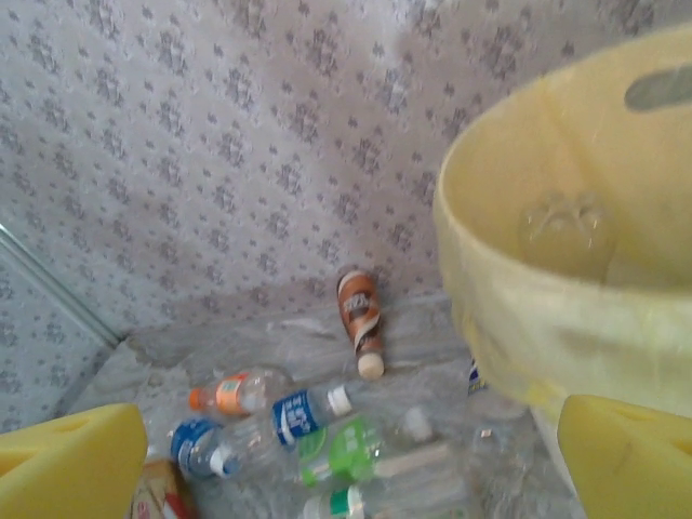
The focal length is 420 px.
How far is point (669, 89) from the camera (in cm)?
30.9
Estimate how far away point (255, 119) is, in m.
0.53
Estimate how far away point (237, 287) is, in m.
0.75
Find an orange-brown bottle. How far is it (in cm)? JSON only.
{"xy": [357, 291], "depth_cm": 60.7}
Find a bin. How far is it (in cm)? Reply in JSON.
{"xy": [601, 127], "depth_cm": 32.7}
